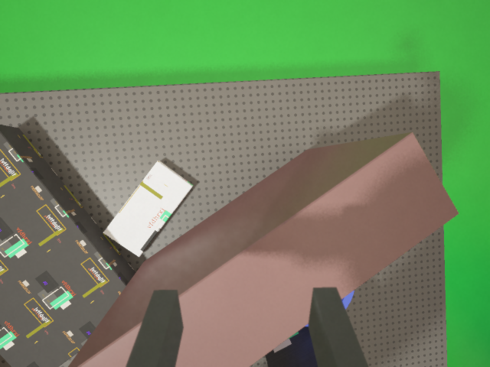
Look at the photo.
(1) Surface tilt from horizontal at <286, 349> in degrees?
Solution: 90
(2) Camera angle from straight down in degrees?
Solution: 8
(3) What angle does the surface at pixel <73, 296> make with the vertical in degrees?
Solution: 90
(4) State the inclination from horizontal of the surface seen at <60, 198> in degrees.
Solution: 89
